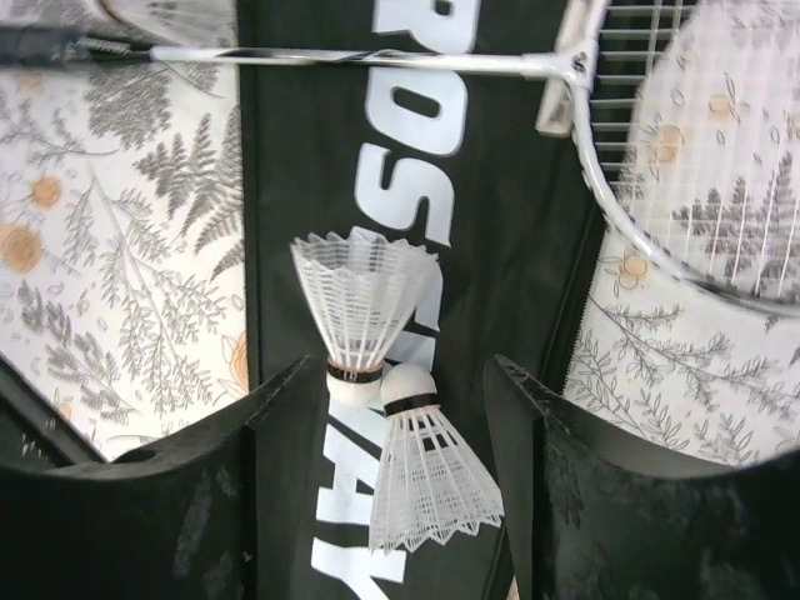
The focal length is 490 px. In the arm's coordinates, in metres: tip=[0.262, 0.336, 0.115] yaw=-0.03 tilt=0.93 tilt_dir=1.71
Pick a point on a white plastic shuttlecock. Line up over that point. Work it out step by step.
White plastic shuttlecock: at (173, 21)
Where the gripper would land: (443, 351)
Error right in the image ≈ -0.147 m
Error up in the image ≈ 0.182 m
Image right, in the arm's axes = (cos(yaw), sin(yaw)) = (cos(-0.03), sin(-0.03)) = (1.000, -0.030)
Image up, in the arm's axes = (-sin(yaw), cos(yaw)) = (0.030, 1.000)
Move = error right * image right + error up * image up = -0.147 * (1.000, -0.030) + 0.182 * (0.030, 1.000) = (-0.142, 0.186) m
New position = tip + move = (0.262, 0.336) + (-0.142, 0.186) = (0.120, 0.522) m
Length of the move = sqrt((-0.142)^2 + 0.186^2) = 0.234 m
Lined up already (within 0.02 m)? 0.234 >= 0.02, so no
